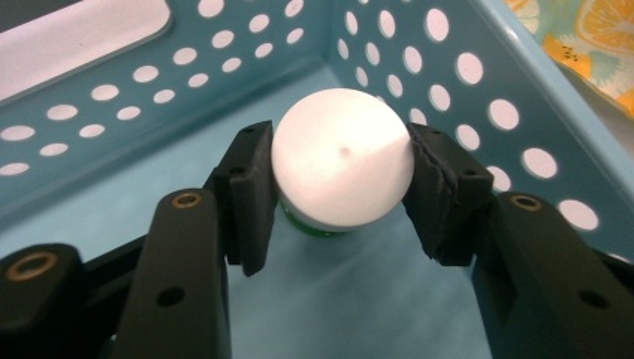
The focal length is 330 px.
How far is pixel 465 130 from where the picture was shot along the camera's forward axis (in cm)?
9.8

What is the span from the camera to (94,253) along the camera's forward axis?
131 mm

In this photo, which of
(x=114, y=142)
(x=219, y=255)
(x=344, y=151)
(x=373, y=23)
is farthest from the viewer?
(x=114, y=142)

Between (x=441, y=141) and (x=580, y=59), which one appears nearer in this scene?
(x=441, y=141)

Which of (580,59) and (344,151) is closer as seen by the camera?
(344,151)

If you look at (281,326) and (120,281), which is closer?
(120,281)

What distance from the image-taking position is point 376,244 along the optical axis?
0.14 m

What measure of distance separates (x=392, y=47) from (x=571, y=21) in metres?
0.13

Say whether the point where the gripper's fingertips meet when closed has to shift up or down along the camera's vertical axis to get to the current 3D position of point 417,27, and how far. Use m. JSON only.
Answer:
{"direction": "up", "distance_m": 0.040}

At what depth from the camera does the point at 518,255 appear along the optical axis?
59mm

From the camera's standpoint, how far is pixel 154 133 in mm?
142

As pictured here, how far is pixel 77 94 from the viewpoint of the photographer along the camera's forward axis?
0.349 feet

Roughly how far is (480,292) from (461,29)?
0.07 m

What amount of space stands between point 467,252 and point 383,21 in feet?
0.25

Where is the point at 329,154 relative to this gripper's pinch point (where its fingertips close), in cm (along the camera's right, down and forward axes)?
(-0.1, -0.2, -2.4)

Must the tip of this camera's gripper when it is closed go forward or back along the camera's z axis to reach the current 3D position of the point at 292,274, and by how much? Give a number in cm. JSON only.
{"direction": "forward", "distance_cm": 2.7}

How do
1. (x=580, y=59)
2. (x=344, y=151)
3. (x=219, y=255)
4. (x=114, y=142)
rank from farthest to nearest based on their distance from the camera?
(x=580, y=59)
(x=114, y=142)
(x=344, y=151)
(x=219, y=255)

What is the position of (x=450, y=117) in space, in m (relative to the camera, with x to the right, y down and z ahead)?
(0.042, -0.020, 0.101)

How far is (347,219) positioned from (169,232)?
0.132 ft

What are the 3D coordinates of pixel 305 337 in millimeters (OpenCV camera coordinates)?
(-5, 63, 129)

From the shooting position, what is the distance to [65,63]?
0.10m

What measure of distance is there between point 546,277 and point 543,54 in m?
0.05

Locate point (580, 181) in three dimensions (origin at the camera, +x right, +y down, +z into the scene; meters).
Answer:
(0.061, 0.000, 0.074)

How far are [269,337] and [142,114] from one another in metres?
0.10

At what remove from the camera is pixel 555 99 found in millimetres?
71

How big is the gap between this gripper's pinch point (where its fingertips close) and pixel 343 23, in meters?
0.06

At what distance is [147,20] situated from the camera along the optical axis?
9.8 centimetres
